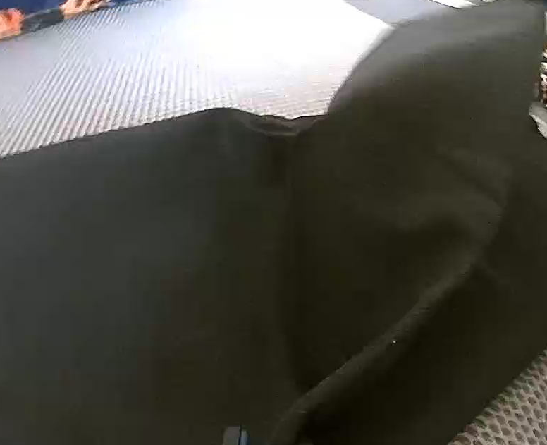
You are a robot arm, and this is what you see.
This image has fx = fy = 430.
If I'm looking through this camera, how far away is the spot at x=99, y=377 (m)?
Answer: approx. 0.114 m
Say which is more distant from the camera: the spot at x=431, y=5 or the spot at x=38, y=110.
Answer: the spot at x=431, y=5
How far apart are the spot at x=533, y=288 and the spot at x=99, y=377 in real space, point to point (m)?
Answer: approx. 0.192 m
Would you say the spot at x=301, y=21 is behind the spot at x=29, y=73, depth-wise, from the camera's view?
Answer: yep
